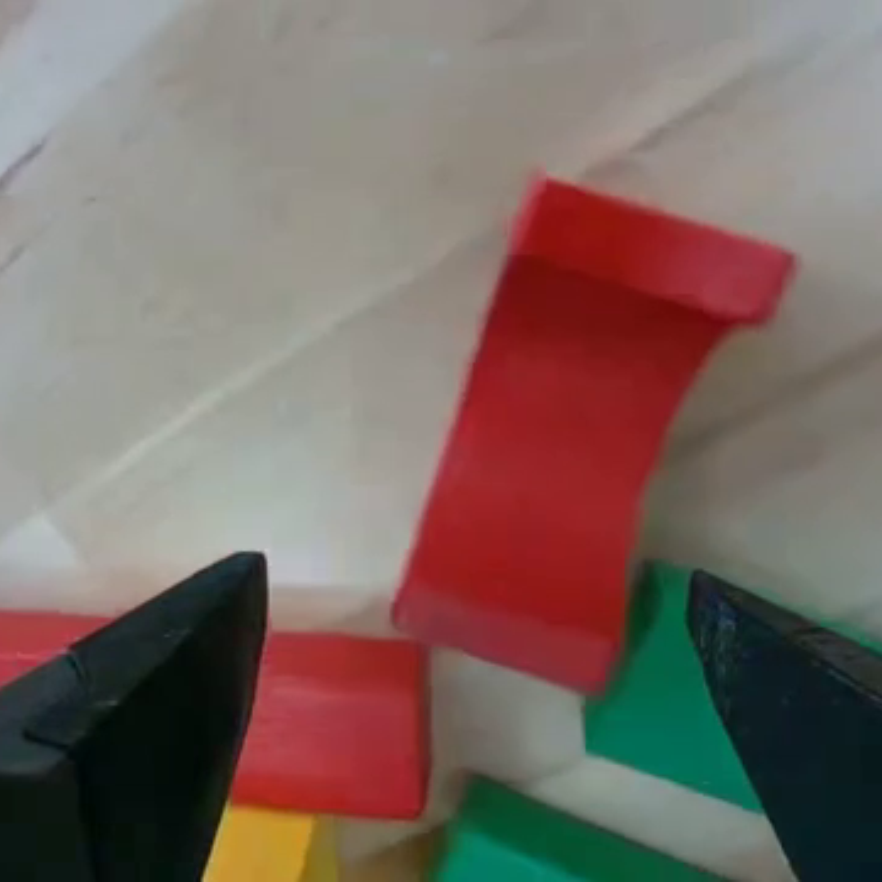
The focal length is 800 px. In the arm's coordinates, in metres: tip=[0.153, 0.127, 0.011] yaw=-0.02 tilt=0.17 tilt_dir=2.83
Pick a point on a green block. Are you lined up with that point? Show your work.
Green block: pixel (684, 711)
Where the gripper would land: (469, 587)
Offset right in the image ≈ 0.035 m
Offset up in the image ≈ -0.028 m
Image right, in the arm's axes = (cos(yaw), sin(yaw)) = (cos(-0.02), sin(-0.02)) = (1.000, -0.020)
Image up, in the arm's axes = (-sin(yaw), cos(yaw)) = (0.020, 1.000)
Move = offset right · image right + offset up · image up = 0.035 · (1.000, -0.020) + (-0.028) · (0.020, 1.000) = (0.034, -0.029) m
Target = tip + move = (0.153, 0.127) + (0.034, -0.029) = (0.187, 0.098) m
Distance to move = √(0.034² + (-0.029)²) = 0.045 m
Lined up (within 0.02 m)? 0.045 ≥ 0.02, so no
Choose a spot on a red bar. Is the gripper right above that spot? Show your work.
Red bar: pixel (574, 466)
Where the gripper would land: (469, 587)
Offset right in the image ≈ 0.014 m
Offset up in the image ≈ 0.016 m
Image right, in the arm's axes = (cos(yaw), sin(yaw)) = (cos(-0.02), sin(-0.02)) = (1.000, -0.020)
Image up, in the arm's axes = (-sin(yaw), cos(yaw)) = (0.020, 1.000)
Move = offset right · image right + offset up · image up = 0.014 · (1.000, -0.020) + 0.016 · (0.020, 1.000) = (0.014, 0.016) m
Target = tip + move = (0.153, 0.127) + (0.014, 0.016) = (0.167, 0.143) m
Distance to move = √(0.014² + 0.016²) = 0.021 m
Lined up (within 0.02 m)? 0.021 ≥ 0.02, so no
